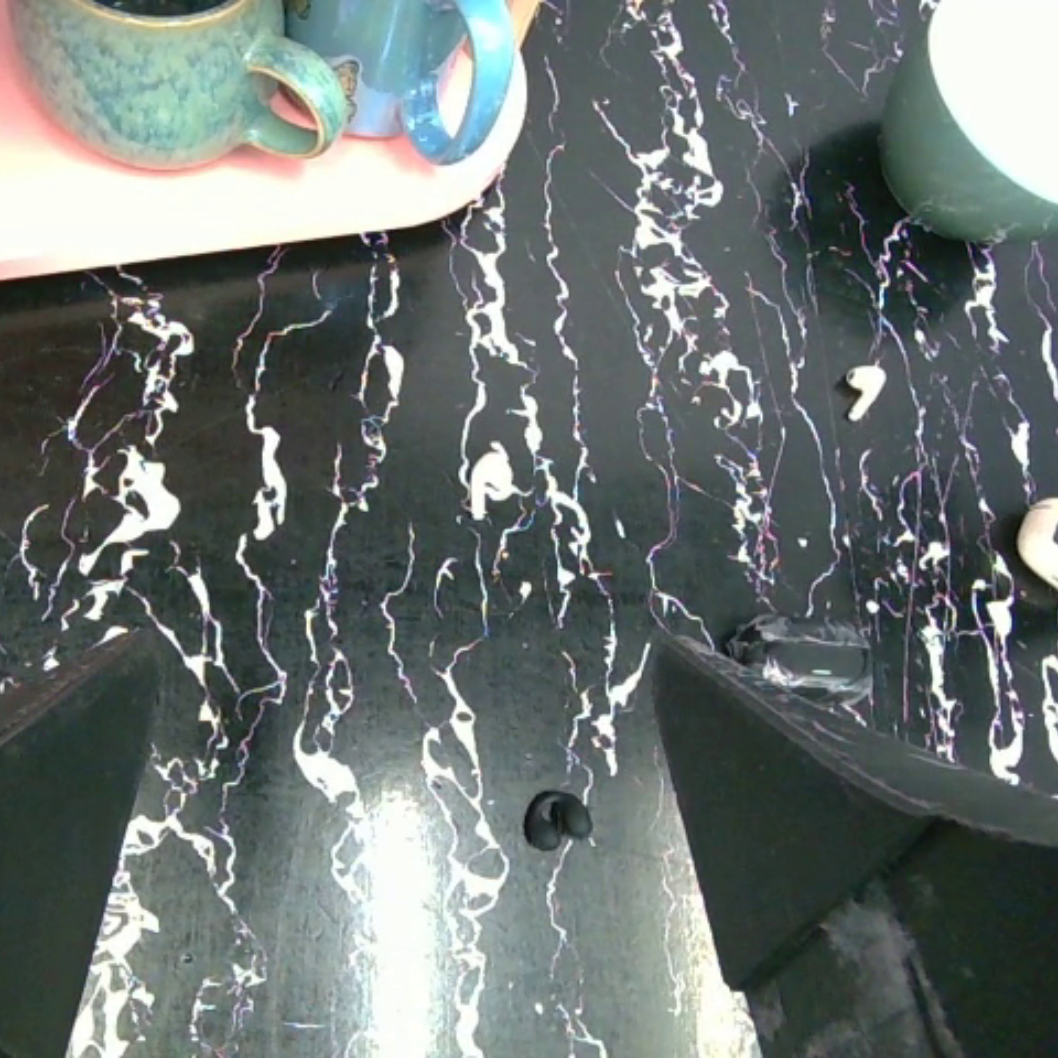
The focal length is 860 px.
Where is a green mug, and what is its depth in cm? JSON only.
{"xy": [155, 89], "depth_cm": 32.1}
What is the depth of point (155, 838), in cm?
33.5
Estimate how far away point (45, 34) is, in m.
0.31
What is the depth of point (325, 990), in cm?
33.4
